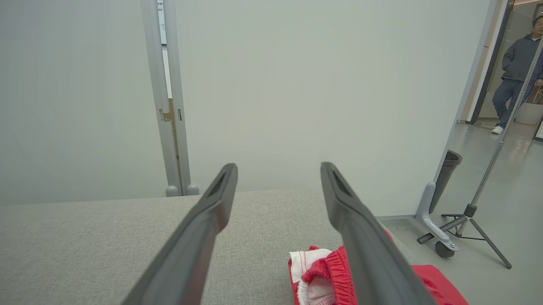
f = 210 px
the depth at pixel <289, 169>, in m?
0.767 m
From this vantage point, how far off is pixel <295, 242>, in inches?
13.0 in
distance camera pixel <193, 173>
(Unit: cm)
70.7 cm
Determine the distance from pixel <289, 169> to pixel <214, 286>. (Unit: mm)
541 mm
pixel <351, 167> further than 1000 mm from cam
Nope
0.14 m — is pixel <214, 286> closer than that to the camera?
Nope
